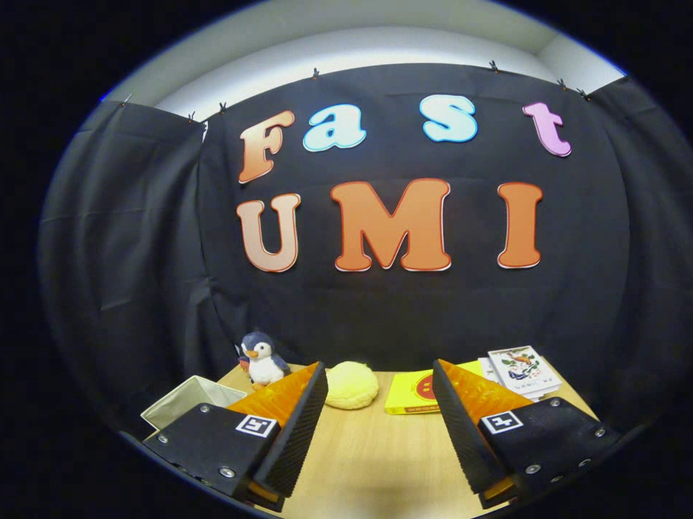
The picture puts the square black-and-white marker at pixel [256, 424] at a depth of 6.6 cm.
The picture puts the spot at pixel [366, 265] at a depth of 72.2 cm.
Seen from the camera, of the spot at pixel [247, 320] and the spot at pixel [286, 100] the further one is the spot at pixel [247, 320].
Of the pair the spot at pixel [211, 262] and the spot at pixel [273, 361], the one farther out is the spot at pixel [211, 262].
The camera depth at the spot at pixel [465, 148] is 54.3 cm.
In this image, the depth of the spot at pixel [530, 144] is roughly 46.0 cm.
